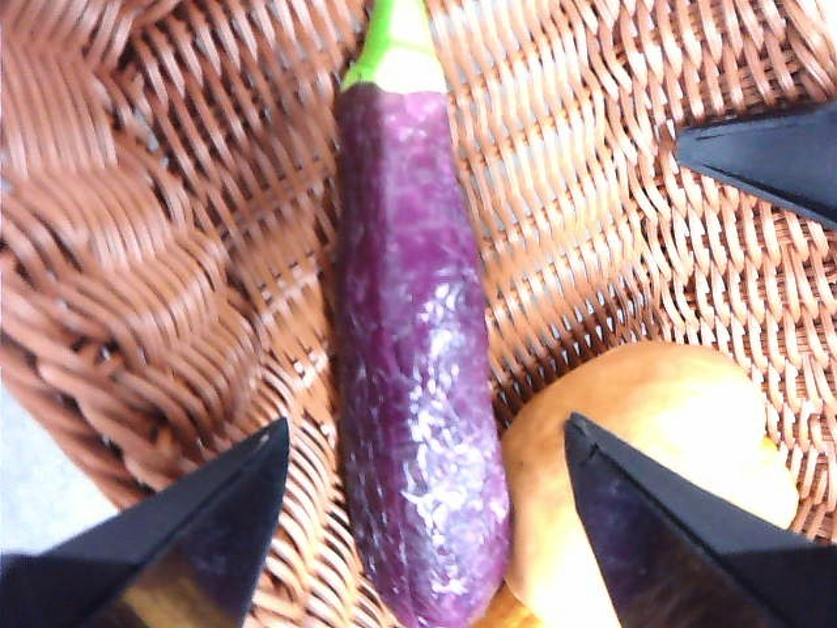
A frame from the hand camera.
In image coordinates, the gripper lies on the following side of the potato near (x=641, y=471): left.
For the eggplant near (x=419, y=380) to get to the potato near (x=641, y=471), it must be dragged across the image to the right.
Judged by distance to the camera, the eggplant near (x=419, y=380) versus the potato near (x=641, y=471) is farther.
